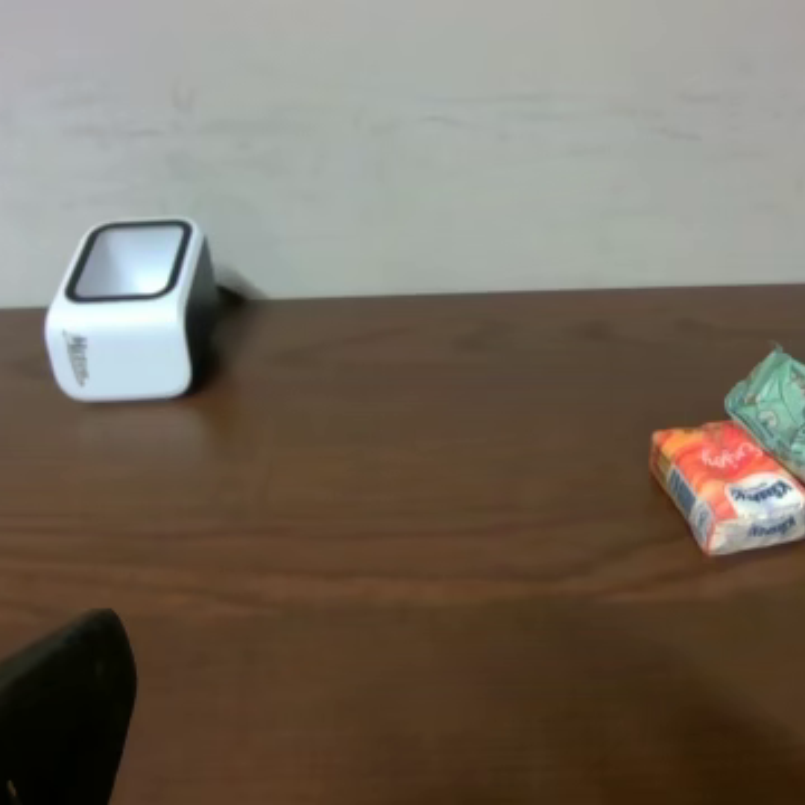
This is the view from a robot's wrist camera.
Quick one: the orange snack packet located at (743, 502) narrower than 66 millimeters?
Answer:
yep
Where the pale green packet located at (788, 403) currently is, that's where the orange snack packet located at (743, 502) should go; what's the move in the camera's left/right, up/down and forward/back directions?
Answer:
right by 36 millimeters, then up by 46 millimeters, then forward by 35 millimeters
